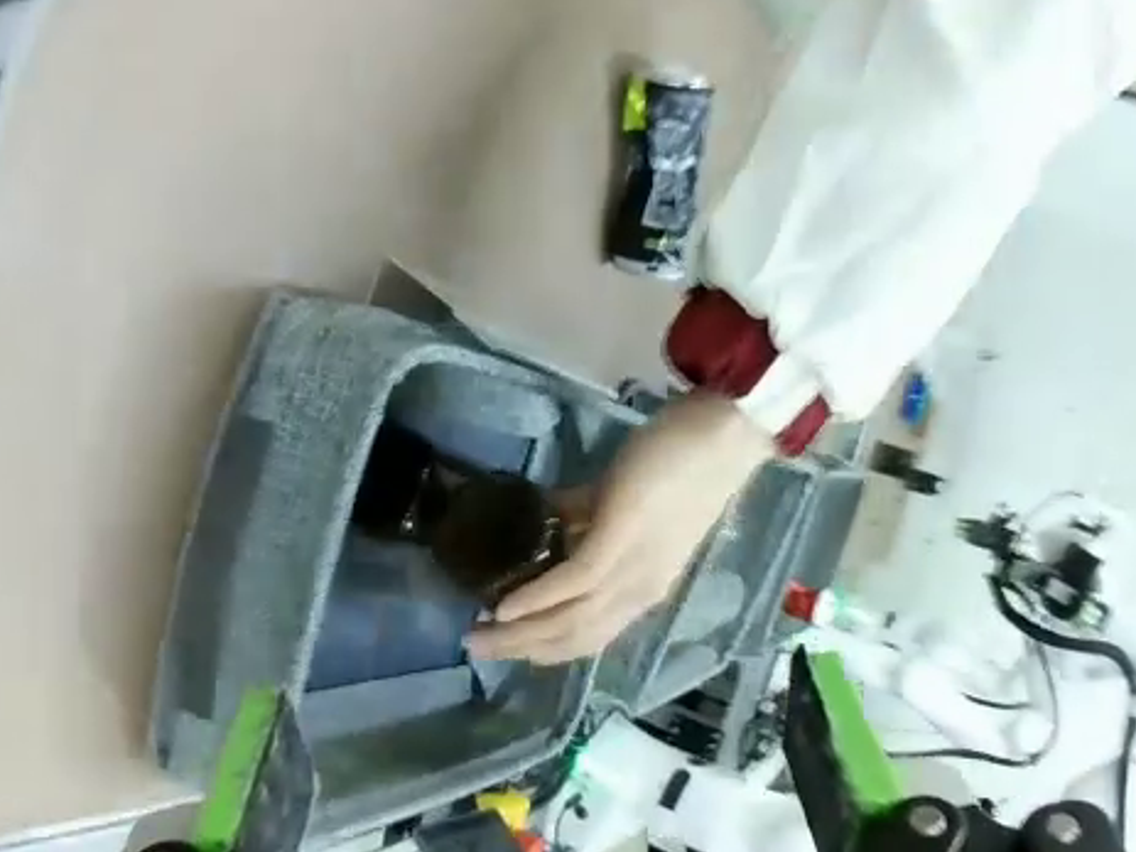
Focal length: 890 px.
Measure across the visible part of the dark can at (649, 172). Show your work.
Physical span: about 4.9 cm
Opposite edges: (621, 169), (697, 179)
Span in the image = sqrt((697 - 621)^2 + (179 - 169)^2) = 77 px
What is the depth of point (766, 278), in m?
0.341
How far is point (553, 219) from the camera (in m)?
0.515
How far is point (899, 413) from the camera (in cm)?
250.8
